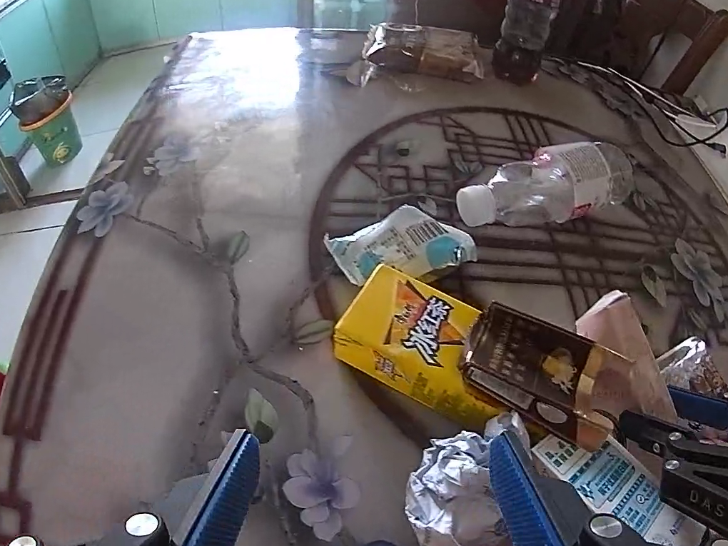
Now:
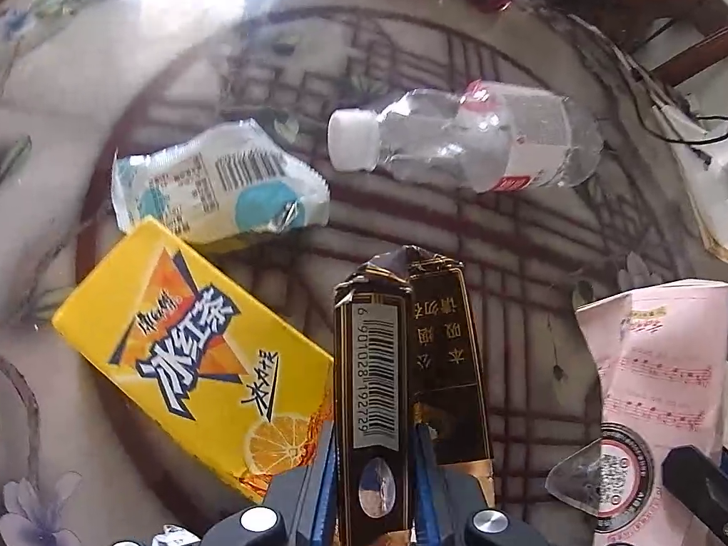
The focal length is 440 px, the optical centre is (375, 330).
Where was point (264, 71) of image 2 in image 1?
[397, 170]
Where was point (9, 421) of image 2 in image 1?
[288, 412]
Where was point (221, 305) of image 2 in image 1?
[442, 305]
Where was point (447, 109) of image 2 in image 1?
[526, 172]
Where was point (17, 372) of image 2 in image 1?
[290, 379]
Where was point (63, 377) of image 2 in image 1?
[327, 376]
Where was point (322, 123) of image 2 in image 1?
[450, 199]
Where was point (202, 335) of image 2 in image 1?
[436, 322]
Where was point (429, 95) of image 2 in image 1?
[513, 165]
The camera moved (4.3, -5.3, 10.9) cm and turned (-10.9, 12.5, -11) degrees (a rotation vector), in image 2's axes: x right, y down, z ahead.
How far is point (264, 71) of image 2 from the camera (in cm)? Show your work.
Same point in image 1: (397, 170)
Lens distortion: too large to triangulate
Depth ≈ 22.9 cm
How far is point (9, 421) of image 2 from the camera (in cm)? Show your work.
Same point in image 1: (288, 412)
Lens distortion: too large to triangulate
Depth ≈ 13.4 cm
